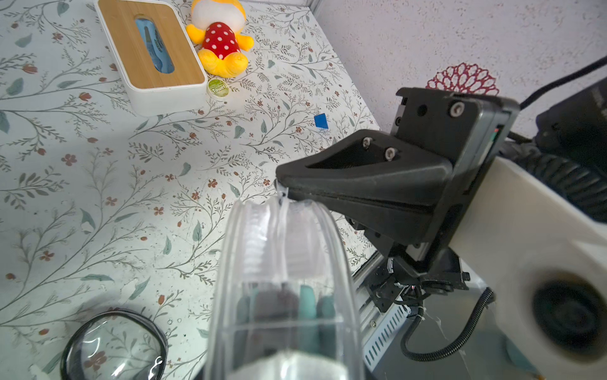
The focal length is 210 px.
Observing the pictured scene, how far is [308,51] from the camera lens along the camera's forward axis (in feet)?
2.030

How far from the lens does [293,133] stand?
49.0 centimetres

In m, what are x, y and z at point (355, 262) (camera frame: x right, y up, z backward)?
(0.138, -0.145, -0.442)

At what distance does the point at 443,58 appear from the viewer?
541 millimetres

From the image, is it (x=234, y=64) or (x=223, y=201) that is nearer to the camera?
(x=223, y=201)

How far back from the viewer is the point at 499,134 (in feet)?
0.270

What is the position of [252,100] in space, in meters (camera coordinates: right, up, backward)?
(-0.082, 0.183, -0.473)

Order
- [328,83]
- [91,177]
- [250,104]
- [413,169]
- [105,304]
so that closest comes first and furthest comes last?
[413,169], [105,304], [91,177], [250,104], [328,83]

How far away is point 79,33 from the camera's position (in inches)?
14.48

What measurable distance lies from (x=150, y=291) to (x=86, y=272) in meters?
0.079

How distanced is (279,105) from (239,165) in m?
0.184

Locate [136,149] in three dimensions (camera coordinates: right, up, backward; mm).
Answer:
(-245, 58, -342)

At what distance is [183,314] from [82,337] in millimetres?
107

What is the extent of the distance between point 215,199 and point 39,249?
0.217 meters

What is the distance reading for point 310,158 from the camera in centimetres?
12.3

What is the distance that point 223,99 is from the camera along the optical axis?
43.9cm

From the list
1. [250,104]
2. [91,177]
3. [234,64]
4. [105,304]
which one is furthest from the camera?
[250,104]

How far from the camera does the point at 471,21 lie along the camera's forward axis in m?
0.479

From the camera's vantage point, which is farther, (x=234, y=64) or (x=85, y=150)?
(x=234, y=64)

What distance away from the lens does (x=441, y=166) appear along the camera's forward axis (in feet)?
0.281

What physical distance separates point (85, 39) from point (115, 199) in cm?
28.4

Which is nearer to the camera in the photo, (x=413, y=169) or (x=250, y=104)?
(x=413, y=169)

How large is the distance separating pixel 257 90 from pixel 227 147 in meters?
0.167
